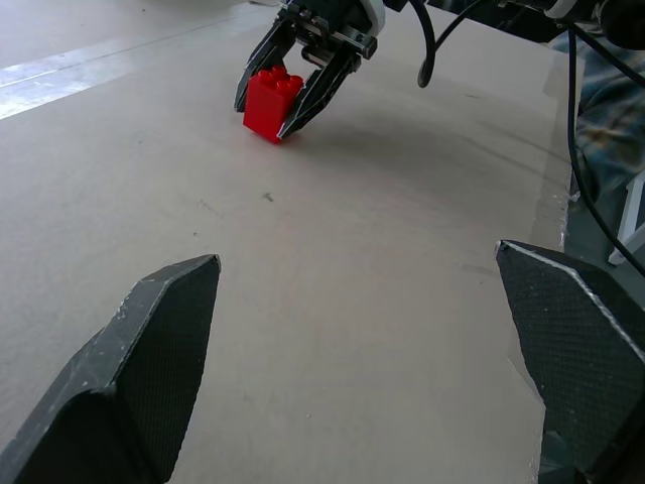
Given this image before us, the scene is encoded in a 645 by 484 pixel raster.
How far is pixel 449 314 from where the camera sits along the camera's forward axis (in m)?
0.190

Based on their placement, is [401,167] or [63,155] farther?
[401,167]

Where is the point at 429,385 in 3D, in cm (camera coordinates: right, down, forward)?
(4.3, 5.8, 16.0)

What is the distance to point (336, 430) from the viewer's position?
0.142 m

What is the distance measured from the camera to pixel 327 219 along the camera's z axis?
226 mm

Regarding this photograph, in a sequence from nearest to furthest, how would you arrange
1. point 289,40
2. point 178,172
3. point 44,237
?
point 44,237
point 178,172
point 289,40

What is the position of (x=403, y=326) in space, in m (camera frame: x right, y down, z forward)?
(0.037, 0.038, 0.181)

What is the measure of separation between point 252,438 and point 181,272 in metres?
0.083

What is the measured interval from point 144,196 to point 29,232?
0.179ft

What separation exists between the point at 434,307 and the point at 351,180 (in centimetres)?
10.2

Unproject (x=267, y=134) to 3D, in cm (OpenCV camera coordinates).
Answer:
(-3.8, -7.5, 27.4)

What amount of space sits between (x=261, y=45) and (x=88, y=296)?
209 mm

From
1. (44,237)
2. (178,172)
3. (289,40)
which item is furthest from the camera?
(289,40)

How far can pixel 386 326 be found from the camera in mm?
180

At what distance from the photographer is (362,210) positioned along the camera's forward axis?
0.780ft

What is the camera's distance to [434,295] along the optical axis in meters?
0.197

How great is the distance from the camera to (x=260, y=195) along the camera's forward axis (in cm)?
23.1

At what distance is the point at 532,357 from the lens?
3.34 inches

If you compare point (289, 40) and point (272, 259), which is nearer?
point (272, 259)

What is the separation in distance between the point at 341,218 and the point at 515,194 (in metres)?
0.143

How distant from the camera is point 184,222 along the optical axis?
0.203 metres

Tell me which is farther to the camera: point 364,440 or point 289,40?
point 289,40

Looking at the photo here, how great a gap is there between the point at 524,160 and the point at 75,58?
37.1 cm
